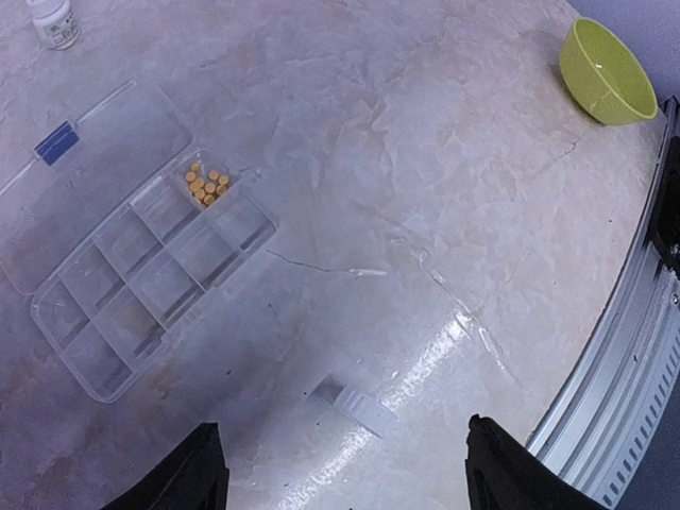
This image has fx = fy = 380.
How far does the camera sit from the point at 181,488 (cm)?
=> 6
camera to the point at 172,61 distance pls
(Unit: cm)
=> 20
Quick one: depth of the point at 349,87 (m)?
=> 0.23
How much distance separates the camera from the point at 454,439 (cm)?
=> 19
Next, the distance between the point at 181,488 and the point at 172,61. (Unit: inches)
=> 9
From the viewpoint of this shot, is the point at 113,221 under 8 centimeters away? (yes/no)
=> no
